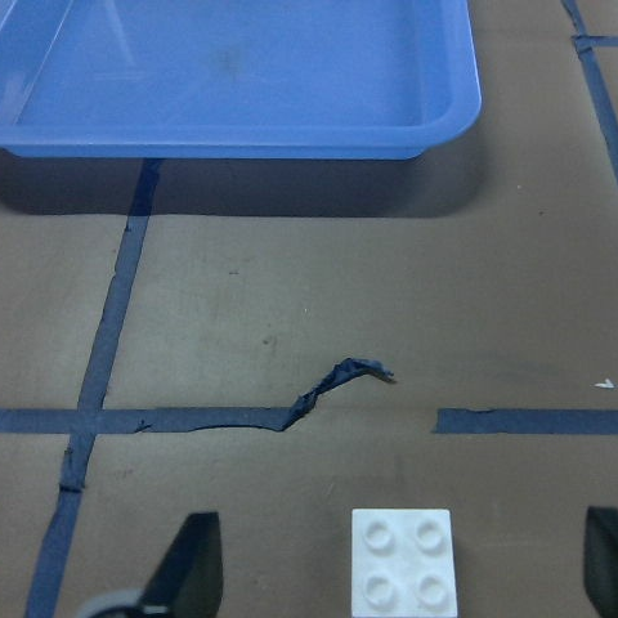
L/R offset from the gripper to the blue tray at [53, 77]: 18.7 cm left
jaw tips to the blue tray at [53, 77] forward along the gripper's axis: 20.3 cm
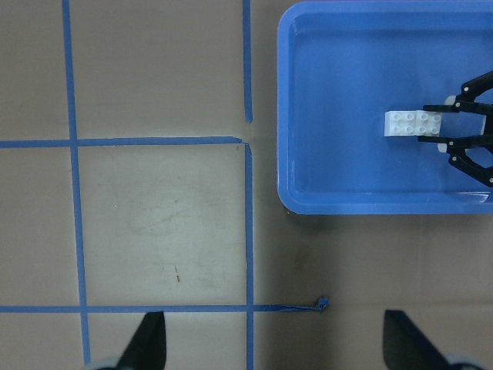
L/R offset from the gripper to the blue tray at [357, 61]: 12.9 cm right
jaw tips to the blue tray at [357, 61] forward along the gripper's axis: 33.8 cm
